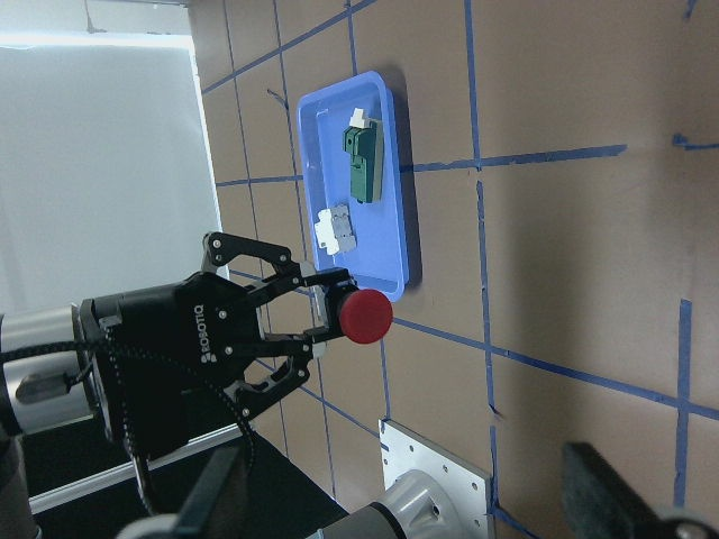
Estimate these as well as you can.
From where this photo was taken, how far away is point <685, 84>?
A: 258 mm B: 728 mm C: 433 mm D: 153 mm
C
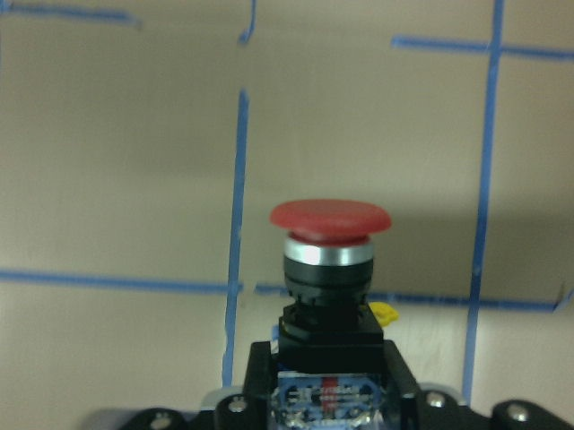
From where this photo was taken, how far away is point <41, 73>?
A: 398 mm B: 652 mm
A
